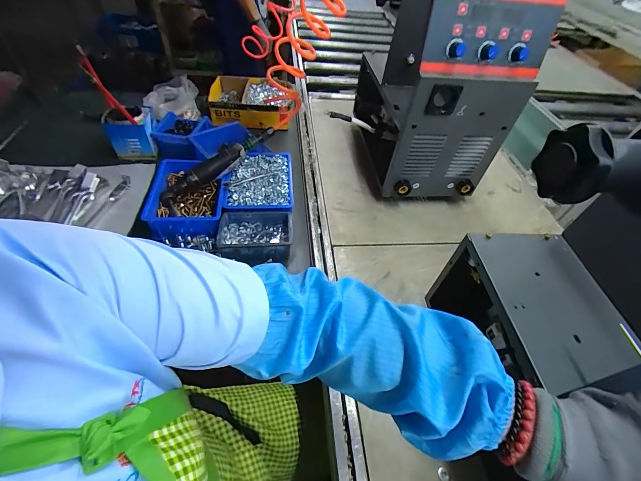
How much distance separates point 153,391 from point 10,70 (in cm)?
201.7

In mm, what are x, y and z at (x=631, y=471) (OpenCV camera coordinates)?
(213, 158, 211)

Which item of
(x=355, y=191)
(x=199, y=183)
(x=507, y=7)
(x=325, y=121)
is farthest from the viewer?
(x=325, y=121)

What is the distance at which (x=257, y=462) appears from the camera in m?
0.504

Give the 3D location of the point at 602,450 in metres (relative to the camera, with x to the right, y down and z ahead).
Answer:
(0.203, 0.151, 0.221)

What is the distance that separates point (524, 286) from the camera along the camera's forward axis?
0.443 m

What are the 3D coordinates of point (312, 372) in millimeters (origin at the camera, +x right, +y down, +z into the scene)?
(-8, 127, 297)

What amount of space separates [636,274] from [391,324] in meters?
0.375

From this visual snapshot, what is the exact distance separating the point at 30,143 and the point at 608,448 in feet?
5.375

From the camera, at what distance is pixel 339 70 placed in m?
1.508

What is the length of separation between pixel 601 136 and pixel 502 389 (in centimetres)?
22.5

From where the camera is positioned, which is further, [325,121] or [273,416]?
[325,121]

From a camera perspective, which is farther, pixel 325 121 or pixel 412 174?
pixel 325 121

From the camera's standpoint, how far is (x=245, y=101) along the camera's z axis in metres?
0.986

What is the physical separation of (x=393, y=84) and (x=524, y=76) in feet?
0.915

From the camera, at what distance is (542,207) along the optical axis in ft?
2.748

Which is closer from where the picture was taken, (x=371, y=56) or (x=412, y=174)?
(x=412, y=174)

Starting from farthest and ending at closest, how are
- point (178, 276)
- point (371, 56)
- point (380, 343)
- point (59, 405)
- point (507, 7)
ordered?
1. point (371, 56)
2. point (507, 7)
3. point (380, 343)
4. point (178, 276)
5. point (59, 405)

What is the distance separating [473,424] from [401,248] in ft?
1.578

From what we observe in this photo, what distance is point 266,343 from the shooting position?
268 millimetres

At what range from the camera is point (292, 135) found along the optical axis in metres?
0.990

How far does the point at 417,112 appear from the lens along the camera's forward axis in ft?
1.978

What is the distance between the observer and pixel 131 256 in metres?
0.219
